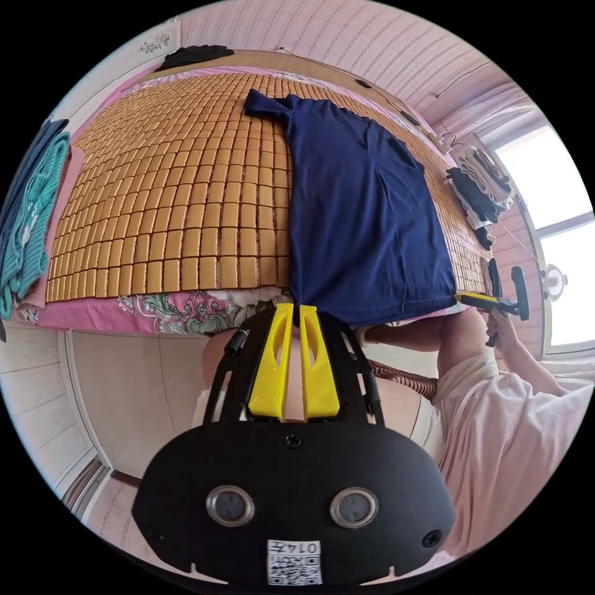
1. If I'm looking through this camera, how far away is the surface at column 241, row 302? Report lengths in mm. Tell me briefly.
The surface at column 241, row 302 has a depth from the camera of 241 millimeters.
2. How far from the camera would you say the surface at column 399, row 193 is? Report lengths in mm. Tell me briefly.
In this image, the depth of the surface at column 399, row 193 is roughly 385 millimeters.
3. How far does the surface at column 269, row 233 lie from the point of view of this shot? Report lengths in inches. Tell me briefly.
Measured from the camera, the surface at column 269, row 233 is 9.9 inches away.
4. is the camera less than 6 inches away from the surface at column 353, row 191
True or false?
False.
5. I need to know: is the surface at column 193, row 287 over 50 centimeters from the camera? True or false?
False.
